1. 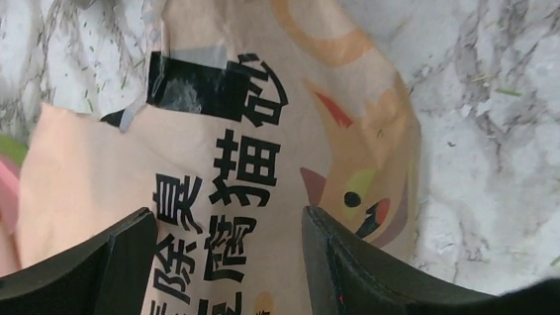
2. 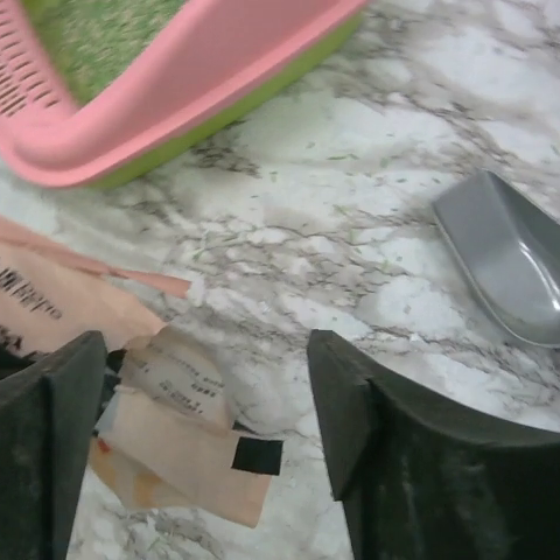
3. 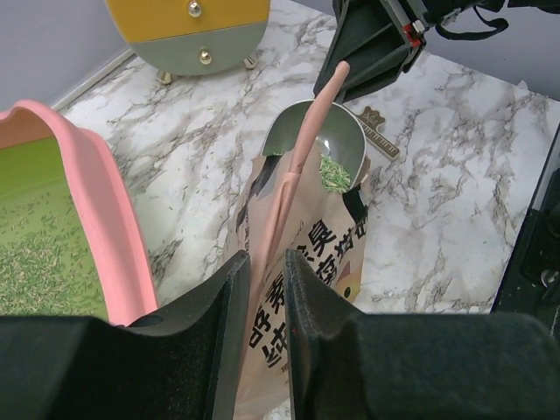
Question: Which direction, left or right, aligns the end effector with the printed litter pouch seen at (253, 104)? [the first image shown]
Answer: right

